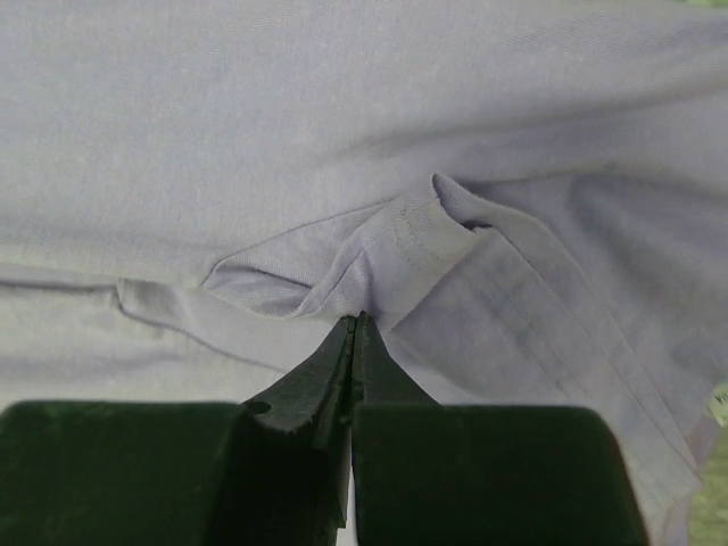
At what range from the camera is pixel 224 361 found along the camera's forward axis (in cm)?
18.0

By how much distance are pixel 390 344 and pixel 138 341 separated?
4.02 inches

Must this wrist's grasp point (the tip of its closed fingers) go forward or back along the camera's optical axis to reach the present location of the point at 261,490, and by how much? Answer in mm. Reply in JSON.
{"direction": "back", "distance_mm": 108}

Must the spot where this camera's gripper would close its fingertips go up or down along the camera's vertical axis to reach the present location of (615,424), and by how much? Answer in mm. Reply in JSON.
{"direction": "down", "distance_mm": 42}

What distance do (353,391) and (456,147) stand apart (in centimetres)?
9.7

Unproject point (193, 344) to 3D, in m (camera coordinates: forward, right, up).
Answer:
(0.179, -0.072, -0.030)

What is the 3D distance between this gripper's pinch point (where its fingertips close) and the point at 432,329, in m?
0.033

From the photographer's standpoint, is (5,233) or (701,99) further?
(5,233)

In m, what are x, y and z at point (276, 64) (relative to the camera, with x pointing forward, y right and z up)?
(0.148, -0.032, 0.068)

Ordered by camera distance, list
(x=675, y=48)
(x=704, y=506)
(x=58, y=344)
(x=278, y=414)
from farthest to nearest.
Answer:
(x=704, y=506), (x=58, y=344), (x=675, y=48), (x=278, y=414)

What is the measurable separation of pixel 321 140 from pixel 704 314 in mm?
150

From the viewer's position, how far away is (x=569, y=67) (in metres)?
0.139

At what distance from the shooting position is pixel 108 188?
15.8 centimetres

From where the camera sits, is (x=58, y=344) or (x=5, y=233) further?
(x=58, y=344)

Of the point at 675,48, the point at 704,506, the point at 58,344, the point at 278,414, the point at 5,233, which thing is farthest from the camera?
the point at 704,506

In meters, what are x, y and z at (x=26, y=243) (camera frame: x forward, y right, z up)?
(0.163, -0.127, 0.010)

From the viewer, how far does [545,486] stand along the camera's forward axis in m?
0.030

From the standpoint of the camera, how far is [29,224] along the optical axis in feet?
0.529

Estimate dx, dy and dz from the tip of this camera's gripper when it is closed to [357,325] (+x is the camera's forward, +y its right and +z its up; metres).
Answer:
(-0.016, 0.001, 0.002)

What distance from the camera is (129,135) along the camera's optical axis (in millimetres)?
156

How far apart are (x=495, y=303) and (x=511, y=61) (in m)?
0.082

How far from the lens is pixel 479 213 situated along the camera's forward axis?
149 millimetres

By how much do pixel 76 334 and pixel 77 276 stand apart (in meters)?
0.024

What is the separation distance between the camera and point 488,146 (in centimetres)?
15.0

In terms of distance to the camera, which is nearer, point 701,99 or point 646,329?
point 701,99

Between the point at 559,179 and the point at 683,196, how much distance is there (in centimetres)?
4.2

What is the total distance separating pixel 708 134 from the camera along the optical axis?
144 mm
